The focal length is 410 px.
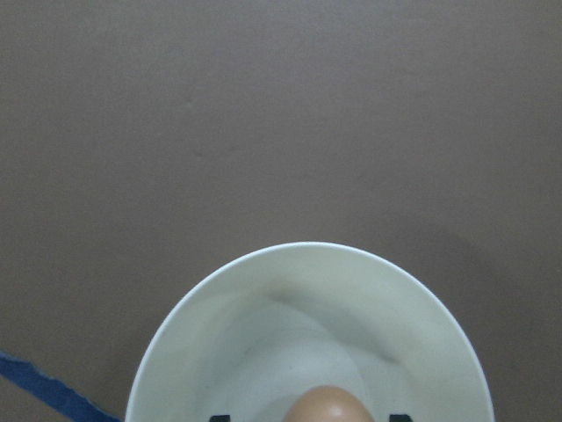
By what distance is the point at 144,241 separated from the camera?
184mm

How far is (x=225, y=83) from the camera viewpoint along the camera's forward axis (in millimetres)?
207

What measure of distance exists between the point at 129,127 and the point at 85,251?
0.202ft

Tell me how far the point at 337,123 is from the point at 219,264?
0.300 feet

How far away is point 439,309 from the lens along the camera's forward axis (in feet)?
0.525

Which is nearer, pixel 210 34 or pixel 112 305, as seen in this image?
pixel 112 305

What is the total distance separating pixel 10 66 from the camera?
7.79 inches

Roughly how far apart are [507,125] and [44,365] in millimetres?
248

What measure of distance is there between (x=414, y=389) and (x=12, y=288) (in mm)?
176

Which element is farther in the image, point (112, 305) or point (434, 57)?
point (434, 57)

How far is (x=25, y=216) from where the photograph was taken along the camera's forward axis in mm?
181

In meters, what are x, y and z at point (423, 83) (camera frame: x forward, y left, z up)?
(0.218, -0.076, 0.069)

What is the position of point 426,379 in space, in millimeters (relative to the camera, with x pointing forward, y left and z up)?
(170, -60, -69)

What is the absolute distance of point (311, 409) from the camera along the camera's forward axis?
171mm

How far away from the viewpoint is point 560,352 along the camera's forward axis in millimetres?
187

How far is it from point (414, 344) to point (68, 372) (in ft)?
0.472

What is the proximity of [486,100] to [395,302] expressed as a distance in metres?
0.126

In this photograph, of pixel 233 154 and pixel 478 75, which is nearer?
pixel 233 154

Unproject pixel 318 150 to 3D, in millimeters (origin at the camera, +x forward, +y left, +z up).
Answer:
(202, -18, 31)

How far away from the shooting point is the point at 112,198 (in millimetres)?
187

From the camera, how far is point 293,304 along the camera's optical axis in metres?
0.182
